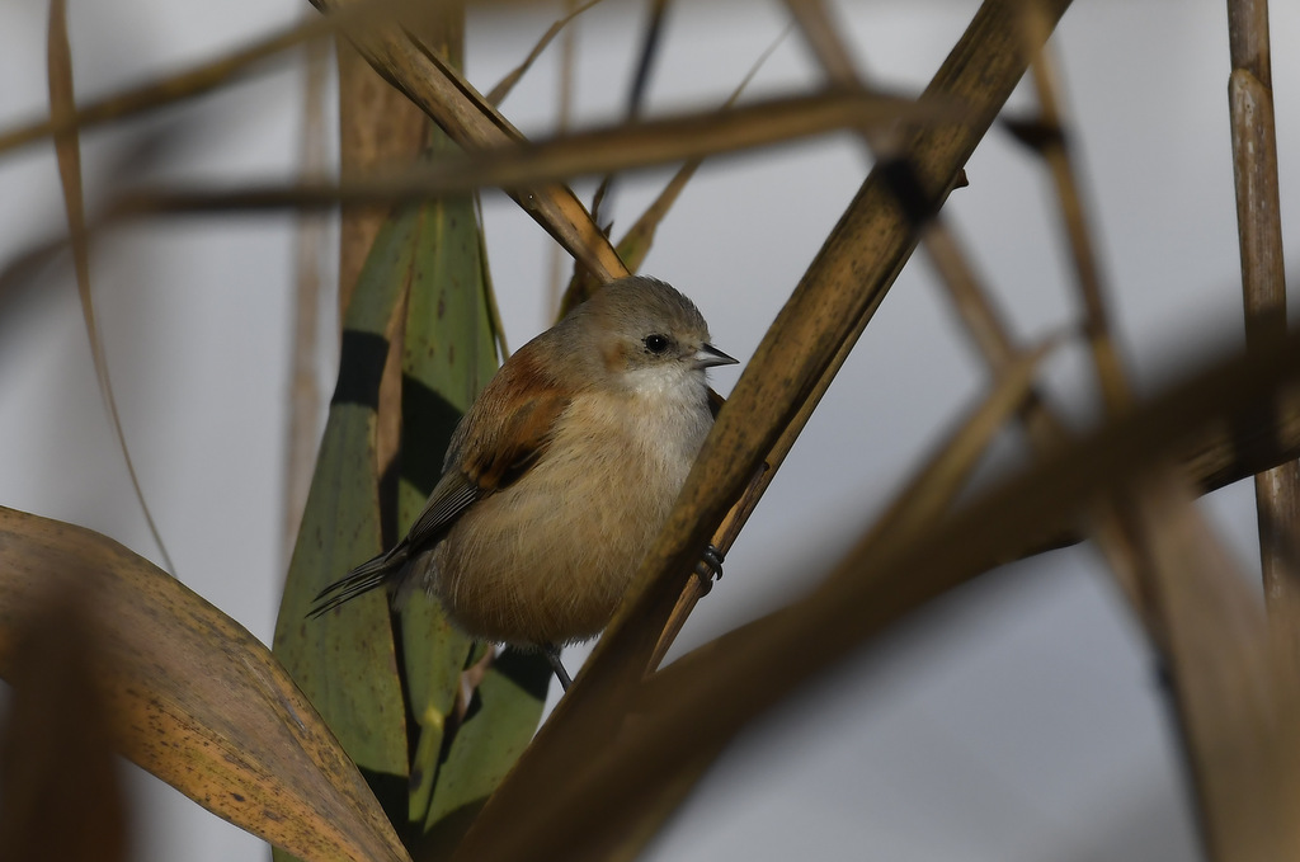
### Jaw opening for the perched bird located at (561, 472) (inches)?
Approximately 1.7in.

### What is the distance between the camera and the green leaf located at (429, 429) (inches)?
Around 11.6in.

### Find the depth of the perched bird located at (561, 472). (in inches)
Looks like 13.5in.

